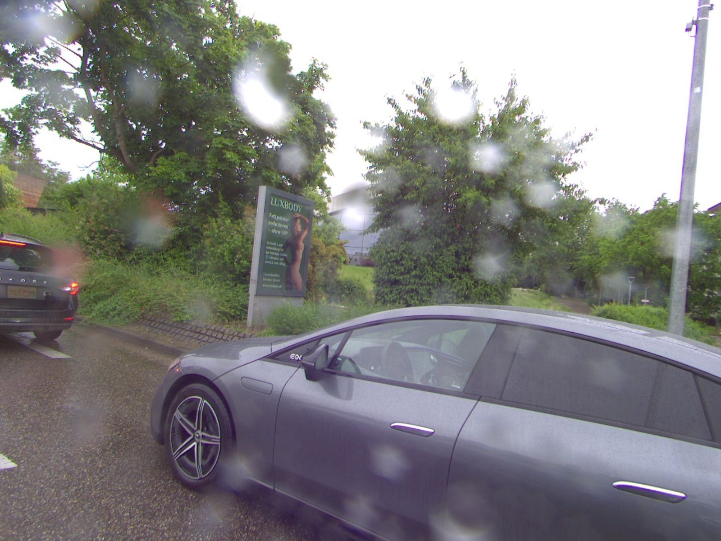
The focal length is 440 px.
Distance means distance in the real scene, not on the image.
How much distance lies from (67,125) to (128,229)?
17.3 feet

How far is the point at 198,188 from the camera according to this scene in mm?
10884

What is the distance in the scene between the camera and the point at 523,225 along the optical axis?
24.1 feet

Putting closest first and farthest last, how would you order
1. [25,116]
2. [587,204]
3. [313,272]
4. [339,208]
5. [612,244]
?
1. [587,204]
2. [313,272]
3. [25,116]
4. [612,244]
5. [339,208]

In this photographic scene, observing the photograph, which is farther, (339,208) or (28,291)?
(339,208)

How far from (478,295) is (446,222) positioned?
1.27 meters

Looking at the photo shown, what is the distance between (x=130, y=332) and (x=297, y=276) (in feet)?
10.4

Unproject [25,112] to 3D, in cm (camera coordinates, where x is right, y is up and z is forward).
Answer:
(-1017, 461, 1399)

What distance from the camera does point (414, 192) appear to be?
7567mm

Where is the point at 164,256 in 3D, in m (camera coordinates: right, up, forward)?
(-4.65, 0.31, 10.75)

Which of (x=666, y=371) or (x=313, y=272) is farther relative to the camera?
(x=313, y=272)

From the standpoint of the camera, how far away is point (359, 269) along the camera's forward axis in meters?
50.8

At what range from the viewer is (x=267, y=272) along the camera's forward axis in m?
8.39

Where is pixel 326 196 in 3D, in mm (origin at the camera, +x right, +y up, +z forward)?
(-1854, 3934, 24925)

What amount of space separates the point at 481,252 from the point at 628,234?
4211 cm

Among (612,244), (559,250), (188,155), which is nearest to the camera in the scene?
(559,250)

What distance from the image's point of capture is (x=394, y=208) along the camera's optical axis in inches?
314

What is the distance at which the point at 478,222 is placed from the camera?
7.24 meters

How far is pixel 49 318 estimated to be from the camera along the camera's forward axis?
6.05 meters

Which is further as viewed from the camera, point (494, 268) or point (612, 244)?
point (612, 244)

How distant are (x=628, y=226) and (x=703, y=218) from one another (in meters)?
5.58

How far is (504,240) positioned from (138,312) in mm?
7085

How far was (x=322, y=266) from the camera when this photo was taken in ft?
34.1
